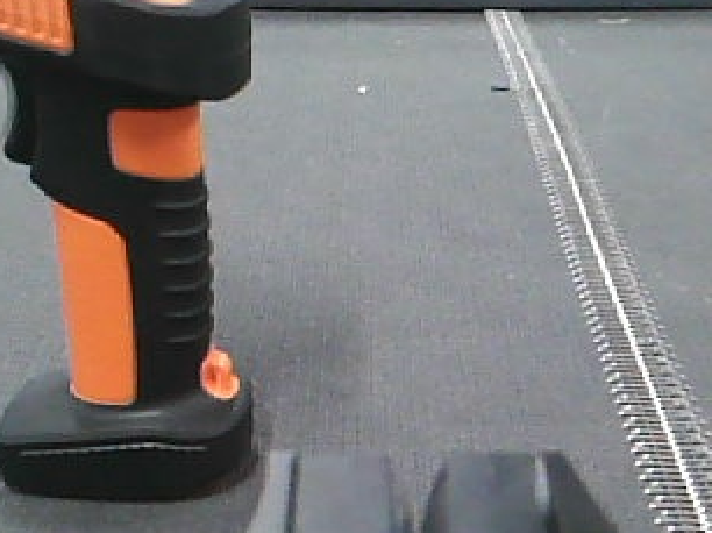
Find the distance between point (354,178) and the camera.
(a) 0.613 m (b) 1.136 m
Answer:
a
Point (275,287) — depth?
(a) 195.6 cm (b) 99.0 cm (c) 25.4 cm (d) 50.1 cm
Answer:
d
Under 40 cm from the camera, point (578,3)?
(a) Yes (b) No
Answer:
b
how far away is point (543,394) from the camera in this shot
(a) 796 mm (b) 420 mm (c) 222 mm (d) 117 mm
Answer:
b
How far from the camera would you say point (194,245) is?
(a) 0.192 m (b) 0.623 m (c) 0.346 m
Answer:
c
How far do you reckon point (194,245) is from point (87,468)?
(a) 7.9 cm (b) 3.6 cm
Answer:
a
